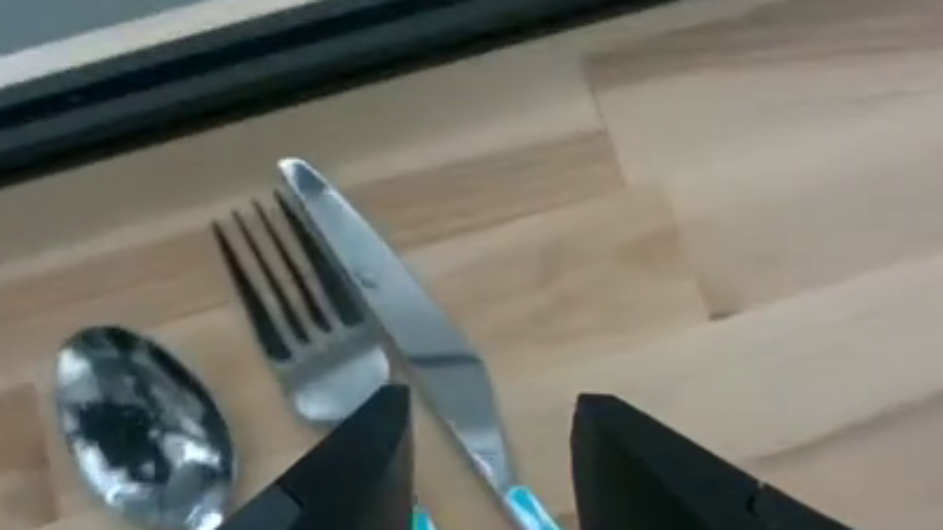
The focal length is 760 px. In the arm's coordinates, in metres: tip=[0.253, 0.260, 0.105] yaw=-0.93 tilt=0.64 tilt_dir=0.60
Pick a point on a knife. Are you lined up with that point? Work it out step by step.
Knife: at (446, 369)
Going straight down, the gripper lands at: (453, 463)
Error right in the picture ≈ -0.001 m
Error up in the picture ≈ 0.025 m
Picture right, in the arm's axes = (cos(yaw), sin(yaw)) = (cos(-0.93), sin(-0.93)) = (0.598, -0.802)
Picture up, in the arm's axes = (-sin(yaw), cos(yaw)) = (0.802, 0.598)
Move = error right · picture right + error up · picture up = -0.001 · (0.598, -0.802) + 0.025 · (0.802, 0.598) = (0.019, 0.016) m
Target = tip + move = (0.253, 0.260) + (0.019, 0.016) = (0.272, 0.276) m
Distance to move = √(0.019² + 0.016²) = 0.025 m
Lined up (within 0.02 m)? 0.025 ≥ 0.02, so no
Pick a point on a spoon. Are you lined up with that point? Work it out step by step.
Spoon: at (139, 416)
Going straight down, the gripper lands at: (453, 463)
Error right in the picture ≈ -0.082 m
Error up in the picture ≈ 0.011 m
Picture right, in the arm's axes = (cos(yaw), sin(yaw)) = (cos(-0.93), sin(-0.93)) = (0.598, -0.802)
Picture up, in the arm's axes = (-sin(yaw), cos(yaw)) = (0.802, 0.598)
Move = error right · picture right + error up · picture up = -0.082 · (0.598, -0.802) + 0.011 · (0.802, 0.598) = (-0.040, 0.072) m
Target = tip + move = (0.253, 0.260) + (-0.040, 0.072) = (0.213, 0.332) m
Distance to move = √((-0.040)² + 0.072²) = 0.082 m
Lined up (within 0.02 m)? 0.082 ≥ 0.02, so no
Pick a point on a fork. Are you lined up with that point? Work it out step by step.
Fork: at (320, 338)
Going straight down, the gripper lands at: (453, 463)
Error right in the picture ≈ -0.037 m
Error up in the picture ≈ 0.033 m
Picture right, in the arm's axes = (cos(yaw), sin(yaw)) = (cos(-0.93), sin(-0.93)) = (0.598, -0.802)
Picture up, in the arm's axes = (-sin(yaw), cos(yaw)) = (0.802, 0.598)
Move = error right · picture right + error up · picture up = -0.037 · (0.598, -0.802) + 0.033 · (0.802, 0.598) = (0.004, 0.049) m
Target = tip + move = (0.253, 0.260) + (0.004, 0.049) = (0.257, 0.309) m
Distance to move = √(0.004² + 0.049²) = 0.049 m
Lined up (within 0.02 m)? 0.049 ≥ 0.02, so no
